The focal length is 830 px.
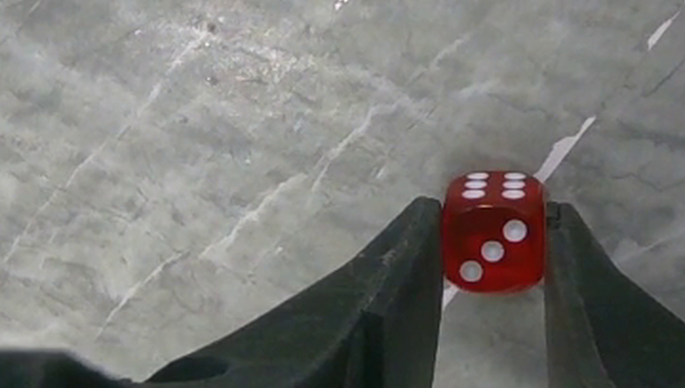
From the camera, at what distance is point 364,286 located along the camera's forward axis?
10.3 cm

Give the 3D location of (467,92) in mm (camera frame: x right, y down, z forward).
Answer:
(23, -19, 149)

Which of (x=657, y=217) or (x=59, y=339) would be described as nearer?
(x=657, y=217)

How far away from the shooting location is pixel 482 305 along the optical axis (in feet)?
0.54

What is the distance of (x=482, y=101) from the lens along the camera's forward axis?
0.15 metres

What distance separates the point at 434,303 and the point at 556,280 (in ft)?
0.15

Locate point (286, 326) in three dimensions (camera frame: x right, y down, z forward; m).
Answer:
(-0.005, 0.014, 0.092)

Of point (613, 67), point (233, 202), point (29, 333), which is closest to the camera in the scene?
point (613, 67)

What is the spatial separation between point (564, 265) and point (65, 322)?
0.12 m

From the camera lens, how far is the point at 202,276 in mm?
175

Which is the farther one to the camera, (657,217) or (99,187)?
(99,187)

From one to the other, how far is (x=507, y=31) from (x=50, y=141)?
0.293 ft

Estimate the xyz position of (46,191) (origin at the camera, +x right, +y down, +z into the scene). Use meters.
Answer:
(-0.055, -0.001, 0.175)

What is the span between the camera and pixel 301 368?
0.08 m

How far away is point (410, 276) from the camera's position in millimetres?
111

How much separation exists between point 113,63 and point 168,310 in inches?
2.00

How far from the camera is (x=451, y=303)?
16.6cm

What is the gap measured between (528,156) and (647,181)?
0.02 m

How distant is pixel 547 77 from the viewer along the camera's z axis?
0.14m

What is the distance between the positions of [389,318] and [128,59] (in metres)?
0.09

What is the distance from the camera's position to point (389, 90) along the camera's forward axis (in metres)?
0.15

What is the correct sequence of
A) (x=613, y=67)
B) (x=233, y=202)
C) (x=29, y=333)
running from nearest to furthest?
1. (x=613, y=67)
2. (x=233, y=202)
3. (x=29, y=333)

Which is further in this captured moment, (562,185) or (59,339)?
(59,339)
